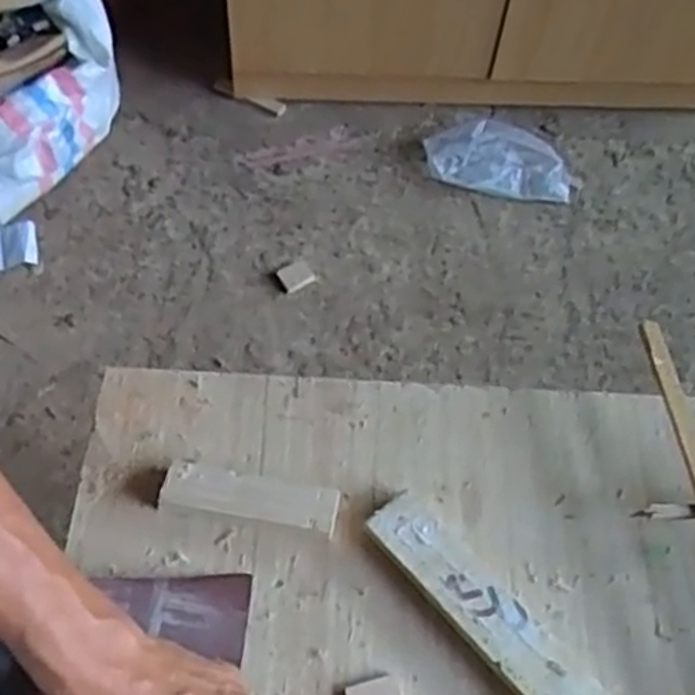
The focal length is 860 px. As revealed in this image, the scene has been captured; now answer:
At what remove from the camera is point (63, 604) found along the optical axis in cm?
41.4

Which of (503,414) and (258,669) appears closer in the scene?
(258,669)

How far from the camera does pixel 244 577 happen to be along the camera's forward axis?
0.56 m

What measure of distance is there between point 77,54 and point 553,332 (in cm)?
105.5

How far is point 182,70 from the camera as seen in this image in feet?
6.48

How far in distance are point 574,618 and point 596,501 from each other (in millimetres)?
87

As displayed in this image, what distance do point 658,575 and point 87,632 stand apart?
1.235 feet

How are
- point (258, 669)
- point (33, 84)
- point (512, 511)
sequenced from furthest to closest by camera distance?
point (33, 84) > point (512, 511) > point (258, 669)

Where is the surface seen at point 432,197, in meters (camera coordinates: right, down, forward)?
(0.187, -0.329, 1.894)

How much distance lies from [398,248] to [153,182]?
54.0 cm

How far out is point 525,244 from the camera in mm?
1845

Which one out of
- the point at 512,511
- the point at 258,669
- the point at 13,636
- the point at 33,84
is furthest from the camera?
the point at 33,84

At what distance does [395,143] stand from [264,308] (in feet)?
1.71

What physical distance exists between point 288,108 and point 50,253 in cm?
61.9

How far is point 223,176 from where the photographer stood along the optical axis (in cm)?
186.2

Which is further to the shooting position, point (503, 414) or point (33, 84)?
point (33, 84)

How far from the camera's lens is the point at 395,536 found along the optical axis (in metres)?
0.57

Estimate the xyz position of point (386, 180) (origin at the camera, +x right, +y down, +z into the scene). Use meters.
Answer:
(0.085, -0.367, 1.904)

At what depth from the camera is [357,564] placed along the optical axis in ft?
1.88

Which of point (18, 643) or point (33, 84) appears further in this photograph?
point (33, 84)

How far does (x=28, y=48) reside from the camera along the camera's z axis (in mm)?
1598

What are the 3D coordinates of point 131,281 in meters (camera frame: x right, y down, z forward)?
(-0.427, -0.131, 1.713)

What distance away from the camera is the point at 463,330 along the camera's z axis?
1.68 m
